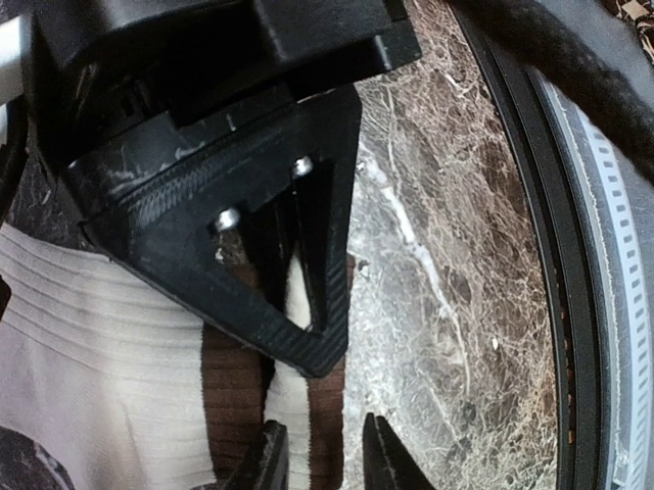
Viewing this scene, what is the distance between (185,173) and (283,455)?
0.07 m

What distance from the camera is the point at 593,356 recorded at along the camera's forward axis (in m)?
0.16

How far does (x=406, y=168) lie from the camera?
0.14m

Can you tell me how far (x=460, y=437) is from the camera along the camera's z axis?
0.13 meters

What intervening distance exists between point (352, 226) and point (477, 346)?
7.6 centimetres

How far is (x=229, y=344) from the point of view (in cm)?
10.2

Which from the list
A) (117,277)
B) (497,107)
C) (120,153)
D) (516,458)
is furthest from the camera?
(497,107)

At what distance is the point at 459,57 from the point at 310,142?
0.498ft

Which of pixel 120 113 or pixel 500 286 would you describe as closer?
pixel 120 113

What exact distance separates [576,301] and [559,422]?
6.8 centimetres

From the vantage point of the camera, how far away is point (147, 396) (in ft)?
0.32

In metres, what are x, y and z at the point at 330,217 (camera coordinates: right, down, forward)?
(0.003, -0.007, 0.089)

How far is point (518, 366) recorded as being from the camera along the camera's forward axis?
0.14 m

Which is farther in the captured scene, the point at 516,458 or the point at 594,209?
the point at 594,209

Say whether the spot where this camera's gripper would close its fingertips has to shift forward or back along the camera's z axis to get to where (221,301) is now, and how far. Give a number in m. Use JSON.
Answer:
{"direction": "back", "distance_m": 0.027}

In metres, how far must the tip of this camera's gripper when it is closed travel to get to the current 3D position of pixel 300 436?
0.01

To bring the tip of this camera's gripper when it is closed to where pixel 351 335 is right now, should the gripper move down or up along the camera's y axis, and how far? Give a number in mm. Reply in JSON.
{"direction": "up", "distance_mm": 22}

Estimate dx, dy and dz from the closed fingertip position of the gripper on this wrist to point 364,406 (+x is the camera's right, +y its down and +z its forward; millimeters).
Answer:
(15, 5, 28)

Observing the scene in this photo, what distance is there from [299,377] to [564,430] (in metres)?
0.16

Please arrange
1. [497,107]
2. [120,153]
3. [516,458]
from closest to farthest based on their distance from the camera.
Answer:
1. [120,153]
2. [516,458]
3. [497,107]

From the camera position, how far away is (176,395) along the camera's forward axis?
3.88 inches

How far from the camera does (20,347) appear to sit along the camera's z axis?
92 mm

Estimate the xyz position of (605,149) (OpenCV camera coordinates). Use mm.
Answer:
(211, -71, 191)

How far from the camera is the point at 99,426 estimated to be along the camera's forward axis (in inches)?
3.58

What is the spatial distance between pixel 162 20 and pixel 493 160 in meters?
0.17

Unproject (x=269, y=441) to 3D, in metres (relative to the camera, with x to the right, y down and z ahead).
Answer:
(-0.012, 0.048, 0.077)
